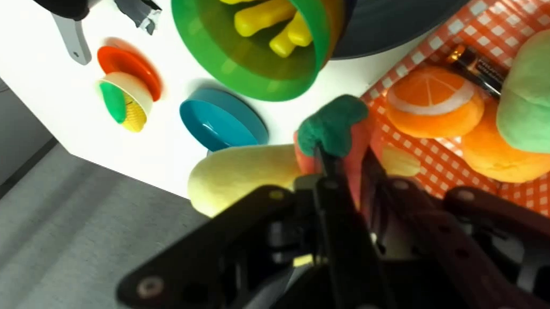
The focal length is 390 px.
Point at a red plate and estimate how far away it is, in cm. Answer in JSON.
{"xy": [132, 63], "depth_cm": 48.5}
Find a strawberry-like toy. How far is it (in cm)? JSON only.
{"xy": [361, 135], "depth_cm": 16.1}
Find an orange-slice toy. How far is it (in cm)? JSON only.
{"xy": [433, 104], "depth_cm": 23.1}
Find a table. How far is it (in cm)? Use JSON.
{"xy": [169, 101], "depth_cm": 52.0}
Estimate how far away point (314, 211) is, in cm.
12.1
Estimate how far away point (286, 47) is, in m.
0.207
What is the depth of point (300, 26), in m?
0.197
